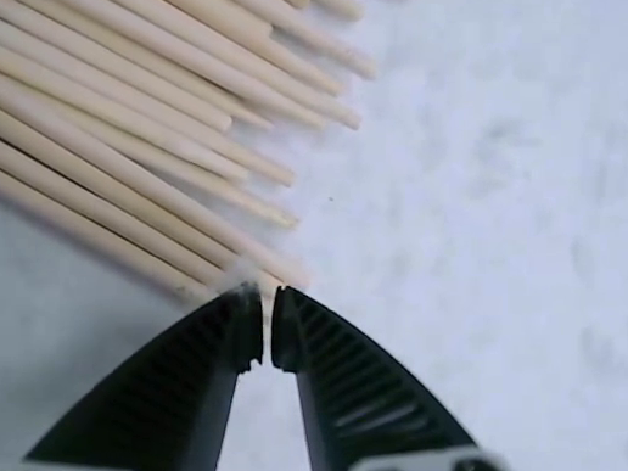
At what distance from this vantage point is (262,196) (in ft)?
0.503

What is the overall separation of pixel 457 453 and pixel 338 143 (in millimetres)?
101

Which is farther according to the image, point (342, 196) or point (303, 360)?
point (342, 196)

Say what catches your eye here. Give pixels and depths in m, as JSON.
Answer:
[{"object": "chopsticks", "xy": [118, 104], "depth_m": 0.140}]

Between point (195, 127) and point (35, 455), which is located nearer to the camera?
point (35, 455)

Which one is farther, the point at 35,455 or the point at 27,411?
the point at 27,411

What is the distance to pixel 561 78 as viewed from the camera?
0.630ft

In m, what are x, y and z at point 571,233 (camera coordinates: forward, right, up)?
(0.186, 0.086, 0.001)

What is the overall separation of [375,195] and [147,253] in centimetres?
6.8

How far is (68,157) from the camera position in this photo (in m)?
0.135

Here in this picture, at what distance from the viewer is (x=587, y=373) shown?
183mm

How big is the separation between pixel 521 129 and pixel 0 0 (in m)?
0.156

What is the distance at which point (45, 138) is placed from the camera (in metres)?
0.134

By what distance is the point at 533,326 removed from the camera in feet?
0.582

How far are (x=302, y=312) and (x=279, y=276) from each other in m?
0.028

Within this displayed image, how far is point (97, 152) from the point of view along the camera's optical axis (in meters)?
0.137

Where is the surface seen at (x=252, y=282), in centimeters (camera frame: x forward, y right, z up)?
(14.8, -1.7, -1.3)

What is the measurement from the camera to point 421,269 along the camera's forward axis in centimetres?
16.7
